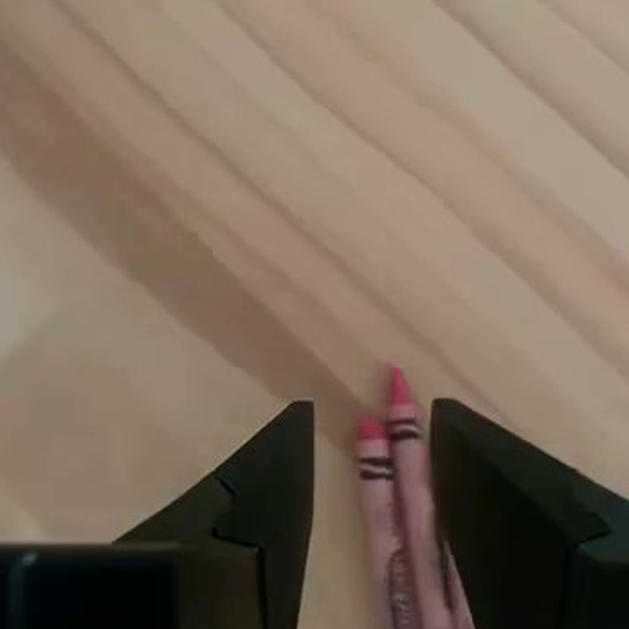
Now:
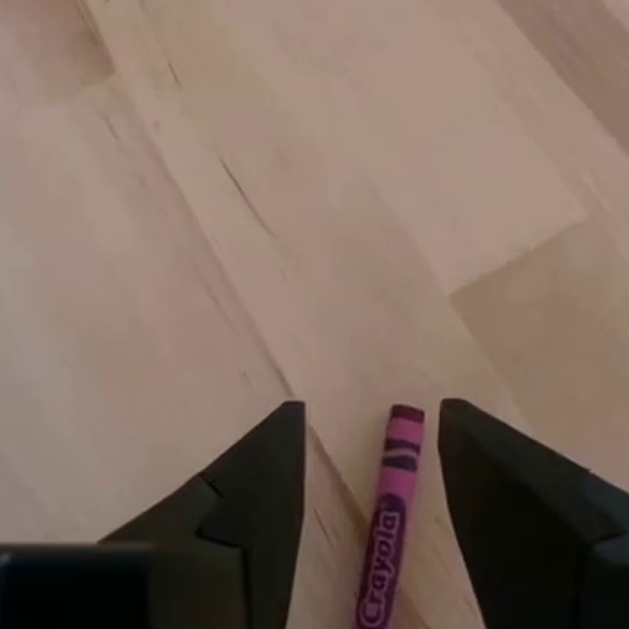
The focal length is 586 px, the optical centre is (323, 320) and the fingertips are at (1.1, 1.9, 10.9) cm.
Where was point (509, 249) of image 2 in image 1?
out of view
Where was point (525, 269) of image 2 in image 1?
[9, 374]
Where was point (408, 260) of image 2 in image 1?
out of view
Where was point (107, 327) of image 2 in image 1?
out of view
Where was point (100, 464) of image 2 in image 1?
out of view
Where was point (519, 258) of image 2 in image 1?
[1, 364]
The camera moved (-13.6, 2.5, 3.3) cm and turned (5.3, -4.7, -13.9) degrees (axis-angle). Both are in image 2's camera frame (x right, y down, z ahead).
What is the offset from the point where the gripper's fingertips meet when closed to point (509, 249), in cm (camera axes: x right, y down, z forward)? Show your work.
In image 1: out of view, so can't triangulate
Depth ~ 15.2 cm
Right of the camera = (x - centre x) * depth / focal length = (509 - 323) * 15.2 / 586 = 4.8 cm
Down from the camera = (y - centre y) * depth / focal length = (249 - 320) * 15.2 / 586 = -1.8 cm
From the fingertips = (right, down, depth) - fingertips = (4.8, -1.8, 15.2) - (1.1, 1.9, 10.9) = (3.7, -3.7, 4.3) cm
Between the fingers? no
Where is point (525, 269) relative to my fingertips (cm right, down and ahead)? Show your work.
In image 1: (9, 374)
Lens distortion: small
With the camera's turn undone = (9, 374) rotated by (-5.3, 4.7, 13.9) degrees = (56, 356)
Shift in x = 56 - 525 = -469 px
Pixels from centre = 56 - 323 = -267 px
Depth = (focal length * move right - pixels from centre * move ahead) / shift = (586 * (-13.6) - (-267) * 3.3) / (-469) = (-7969.6 - (-881.1)) / (-469) = -7088.5 / (-469) = 15.1 cm
Right of the camera = (x - centre x) * depth / focal length = (525 - 323) * 15.1 / 586 = 5.2 cm
Down from the camera = (y - centre y) * depth / focal length = (269 - 320) * 15.1 / 586 = -1.3 cm
From the fingertips = (right, down, depth) - fingertips = (5.2, -1.3, 15.1) - (1.1, 1.9, 10.9) = (4.1, -3.2, 4.2) cm
Between the fingers? no
